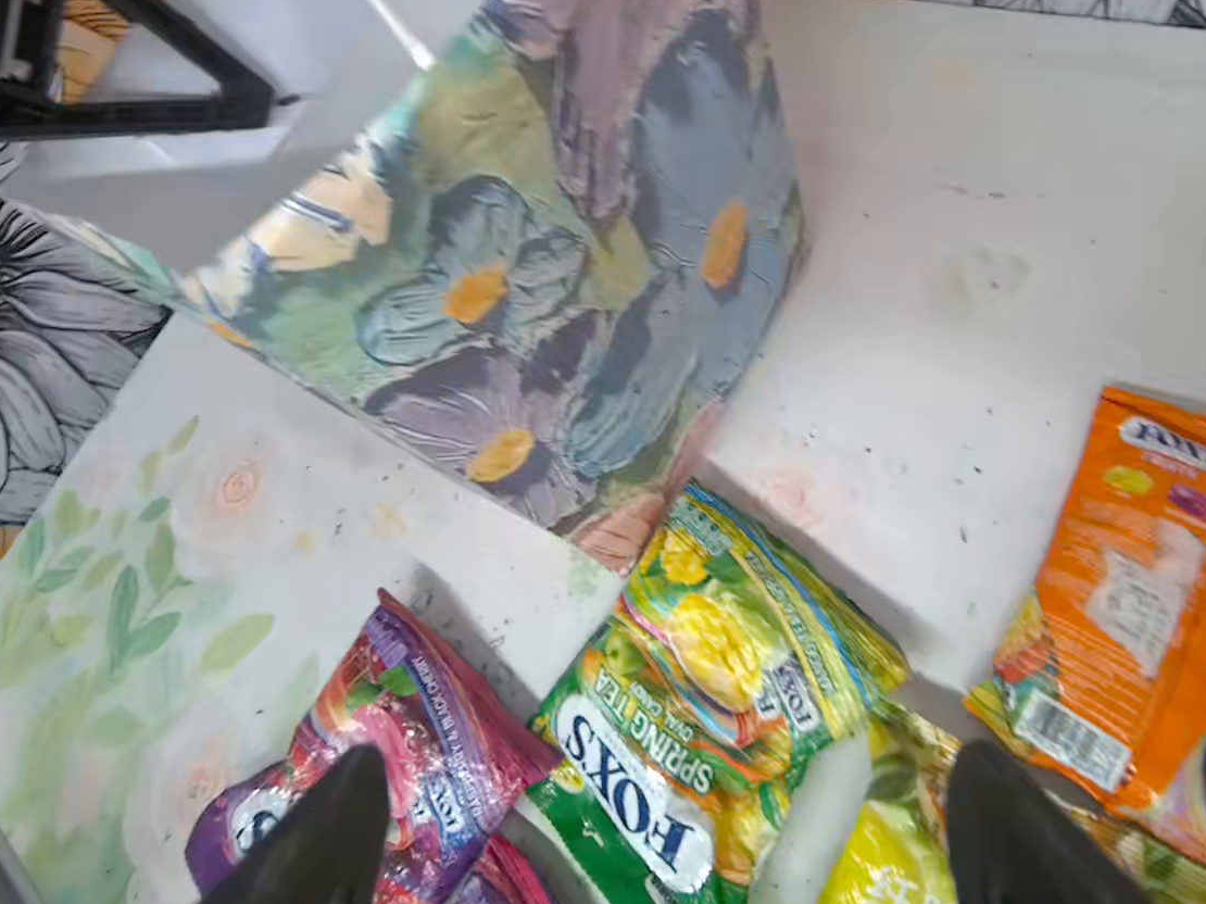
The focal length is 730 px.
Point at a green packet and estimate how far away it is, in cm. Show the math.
Position in the image: (736, 664)
Edges: (576, 657), (791, 799)
Size in pixels = sqrt((791 - 576)^2 + (799 - 657)^2) = 258 px
Actual size: about 11.1 cm
Distance = focal length * actual size / size in pixels = 730 * 11.1 / 258 = 31.4 cm
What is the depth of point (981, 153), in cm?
41.5
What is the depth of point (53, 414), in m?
0.572
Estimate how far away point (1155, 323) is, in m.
0.350
